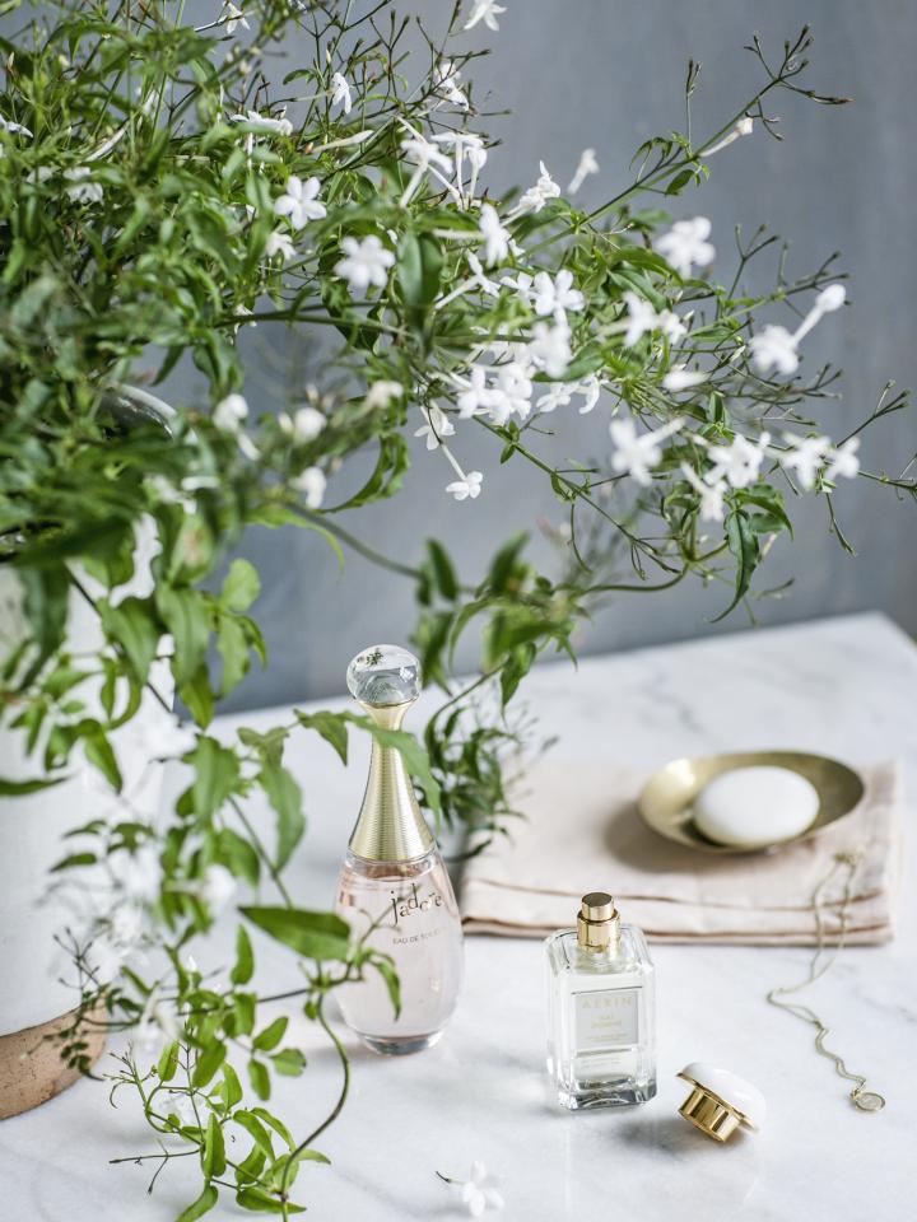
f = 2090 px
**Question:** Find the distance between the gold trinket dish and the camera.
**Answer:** 36.6 inches.

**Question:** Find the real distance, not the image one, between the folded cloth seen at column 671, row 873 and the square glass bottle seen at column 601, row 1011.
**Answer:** 5.6 inches.

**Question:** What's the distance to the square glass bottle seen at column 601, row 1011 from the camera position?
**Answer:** 29.0 inches.

